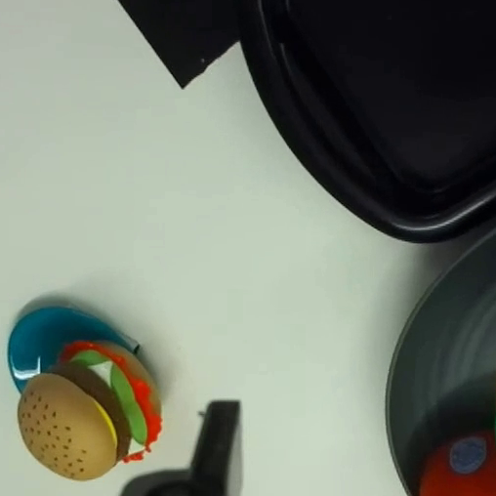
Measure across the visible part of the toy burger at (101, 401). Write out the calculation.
True size ≈ 7.9 cm
Edge pixels: (21, 434), (152, 381)
Size in the image = √((152 − 21)² + (434 − 381)²) = 141 px
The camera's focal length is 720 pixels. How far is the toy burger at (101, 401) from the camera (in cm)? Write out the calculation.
Distance = focal length × true size ÷ size in the image = 720 × 7.9 ÷ 141 = 40.3 cm
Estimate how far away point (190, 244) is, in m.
0.403
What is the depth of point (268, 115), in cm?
35.7
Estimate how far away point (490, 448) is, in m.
0.348
